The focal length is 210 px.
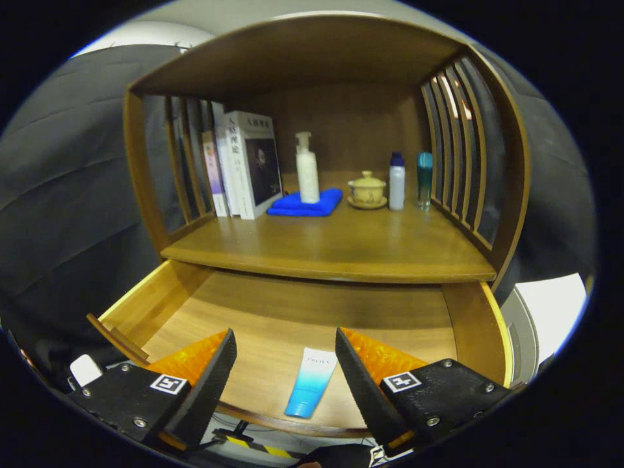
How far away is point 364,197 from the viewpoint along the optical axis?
0.429 metres

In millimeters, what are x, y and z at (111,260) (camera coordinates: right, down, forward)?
(-832, 118, 589)

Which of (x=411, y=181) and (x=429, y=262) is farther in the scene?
(x=411, y=181)

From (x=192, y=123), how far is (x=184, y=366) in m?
0.513

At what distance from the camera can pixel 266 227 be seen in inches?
15.64

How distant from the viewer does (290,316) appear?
1.024ft

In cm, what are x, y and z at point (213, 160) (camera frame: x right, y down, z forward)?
(-21.7, -19.6, 42.0)

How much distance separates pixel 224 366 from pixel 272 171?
0.493 metres

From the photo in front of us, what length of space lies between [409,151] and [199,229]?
54.7cm

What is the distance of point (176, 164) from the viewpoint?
349 mm

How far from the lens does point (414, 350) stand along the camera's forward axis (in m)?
0.226

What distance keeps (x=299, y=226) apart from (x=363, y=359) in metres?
0.313

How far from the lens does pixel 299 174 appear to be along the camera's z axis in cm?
46.3

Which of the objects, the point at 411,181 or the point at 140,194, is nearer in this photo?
the point at 140,194

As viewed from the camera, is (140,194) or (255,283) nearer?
(140,194)

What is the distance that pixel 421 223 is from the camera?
35.8 cm

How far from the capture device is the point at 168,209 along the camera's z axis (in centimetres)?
83.1

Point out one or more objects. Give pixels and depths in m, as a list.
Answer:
- white pump bottle [307, 168]: 0.447 m
- folded blue cloth [317, 209]: 0.427 m
- wooden worktop [342, 249]: 0.294 m
- blue cap [397, 160]: 0.386 m
- teal cylindrical bottle [424, 178]: 0.406 m
- white-to-blue squeeze tube [311, 382]: 0.192 m
